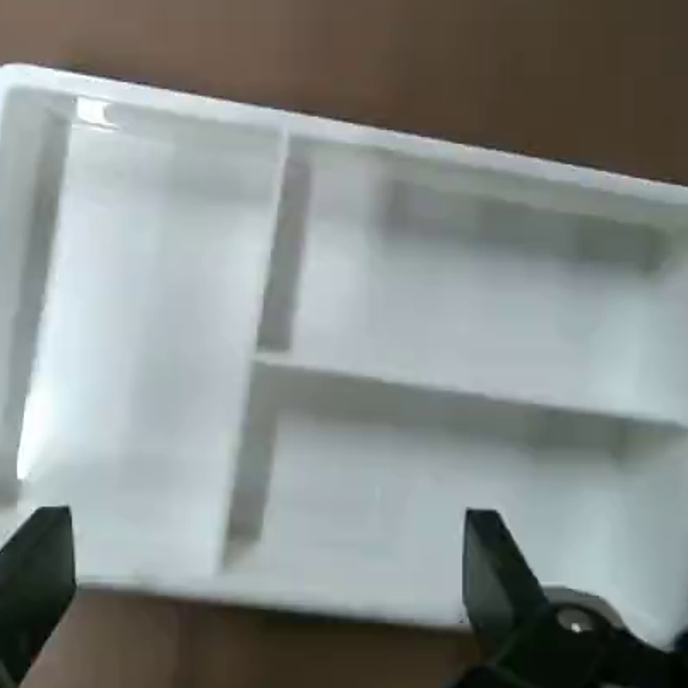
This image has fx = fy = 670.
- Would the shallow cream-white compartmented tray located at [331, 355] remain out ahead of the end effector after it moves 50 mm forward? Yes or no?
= yes
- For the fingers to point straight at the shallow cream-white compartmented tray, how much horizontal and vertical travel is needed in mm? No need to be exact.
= right 15 / up 24
